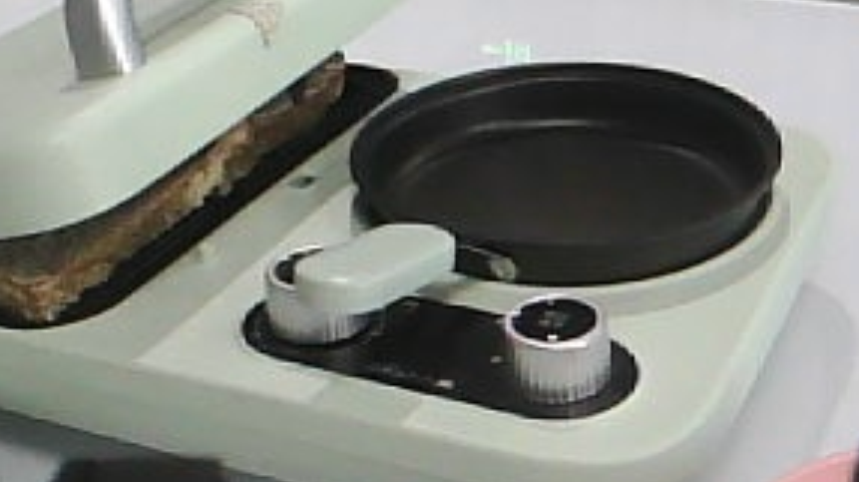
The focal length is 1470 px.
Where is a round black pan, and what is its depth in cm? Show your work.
Position in the image: (585, 172)
Edge pixels: (354, 173), (776, 173)
Size in pixels = 776 − 354 = 422 px
Actual size ≈ 15.6 cm
Distance = focal length × actual size / size in pixels = 1470 × 15.6 / 422 = 54.3 cm
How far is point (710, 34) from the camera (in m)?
0.888
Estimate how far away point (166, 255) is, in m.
0.525
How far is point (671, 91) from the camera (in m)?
0.609
